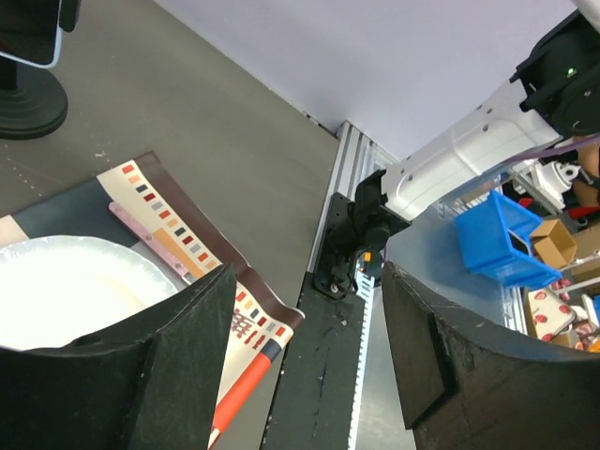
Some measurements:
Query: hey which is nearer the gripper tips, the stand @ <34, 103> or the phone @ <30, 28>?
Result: It would be the phone.
